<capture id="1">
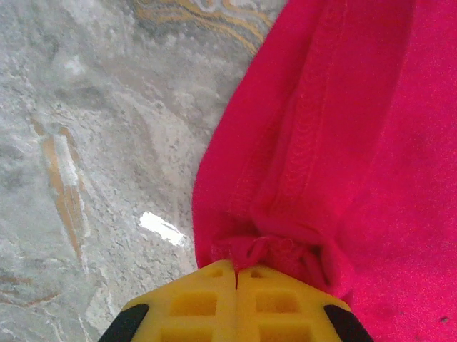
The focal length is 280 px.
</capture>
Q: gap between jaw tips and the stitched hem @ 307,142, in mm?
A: Close to 50 mm.
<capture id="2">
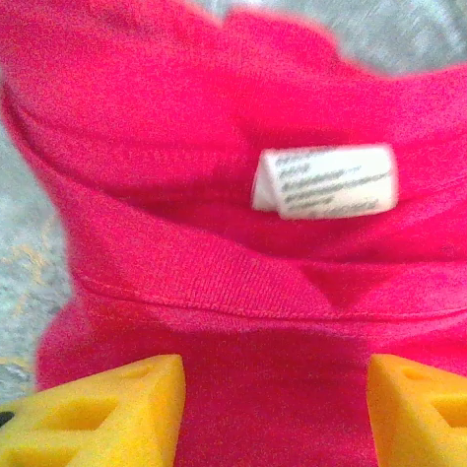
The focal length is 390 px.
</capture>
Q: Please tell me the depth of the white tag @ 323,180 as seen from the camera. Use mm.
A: Looks like 112 mm.
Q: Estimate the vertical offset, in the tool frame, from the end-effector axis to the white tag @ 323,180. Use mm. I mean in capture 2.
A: Jog 37 mm up.
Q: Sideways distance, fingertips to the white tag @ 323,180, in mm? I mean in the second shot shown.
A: That's 14 mm right.
